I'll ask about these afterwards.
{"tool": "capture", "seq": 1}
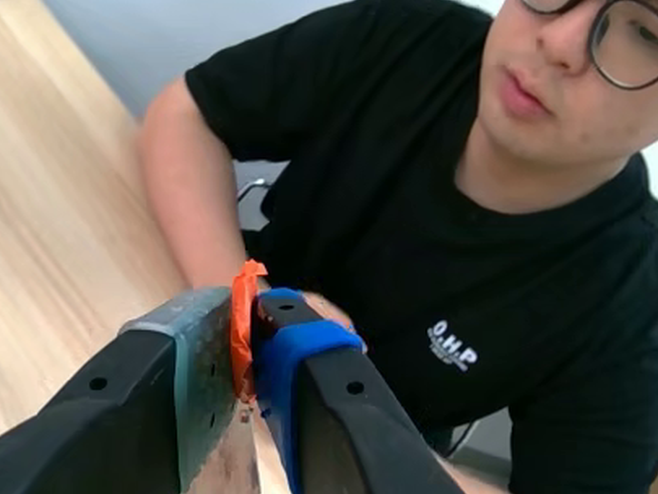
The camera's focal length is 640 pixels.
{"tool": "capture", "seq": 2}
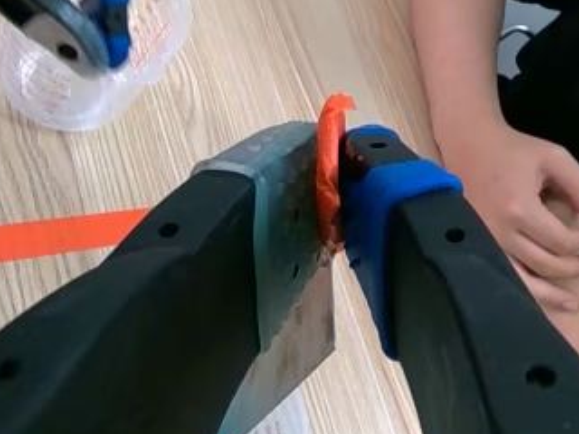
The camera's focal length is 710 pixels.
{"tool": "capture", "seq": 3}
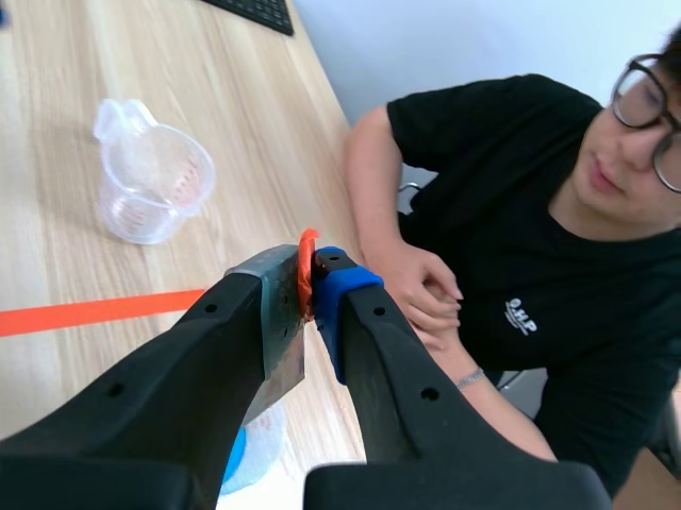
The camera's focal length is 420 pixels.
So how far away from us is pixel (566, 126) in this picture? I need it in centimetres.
55.5 cm

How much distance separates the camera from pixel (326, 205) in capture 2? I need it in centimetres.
12.4 cm

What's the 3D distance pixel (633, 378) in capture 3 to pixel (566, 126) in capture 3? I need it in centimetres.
33.5 cm

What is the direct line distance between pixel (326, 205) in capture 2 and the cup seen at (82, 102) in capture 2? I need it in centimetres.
29.8 cm

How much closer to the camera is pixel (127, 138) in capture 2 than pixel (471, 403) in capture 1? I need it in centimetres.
18.4 cm

